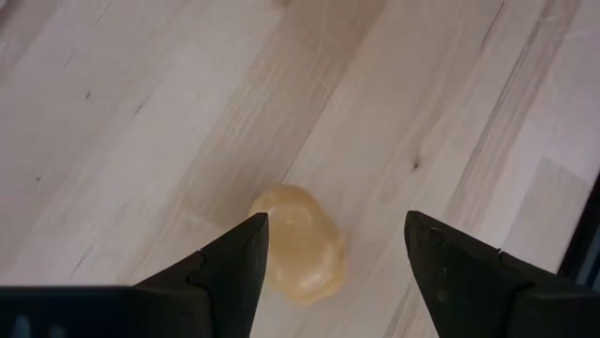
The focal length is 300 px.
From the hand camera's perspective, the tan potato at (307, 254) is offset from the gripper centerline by 0.036 m down.
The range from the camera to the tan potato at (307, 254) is 0.153 m.
